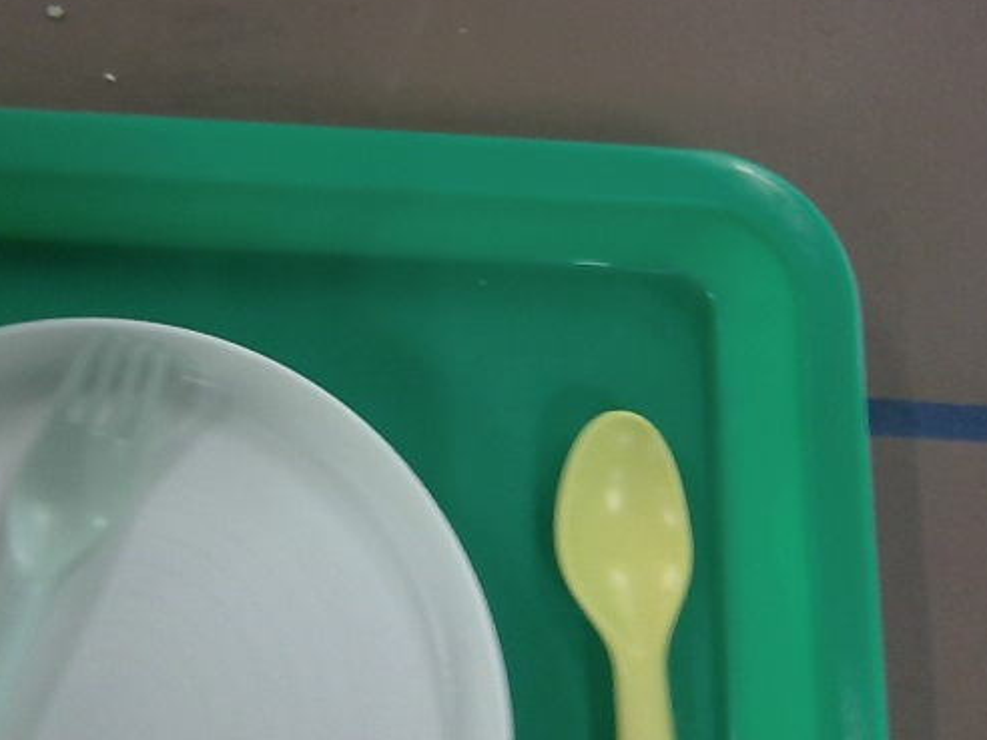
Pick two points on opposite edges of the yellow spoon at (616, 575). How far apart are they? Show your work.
Real size ≈ 3.0 cm
Edge pixels: (564, 575), (689, 575)
Size in pixels = 689 - 564 = 125 px
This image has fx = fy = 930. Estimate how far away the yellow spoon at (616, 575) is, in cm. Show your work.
Distance from the camera = focal length × real size / size in pixels = 930 × 3.0 / 125 = 22.3 cm
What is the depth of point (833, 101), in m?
0.27
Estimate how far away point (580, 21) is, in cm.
26.5
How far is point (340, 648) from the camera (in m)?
0.23
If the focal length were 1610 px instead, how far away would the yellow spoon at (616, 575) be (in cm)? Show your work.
Distance from the camera = focal length × real size / size in pixels = 1610 × 3.0 / 125 = 38.6 cm
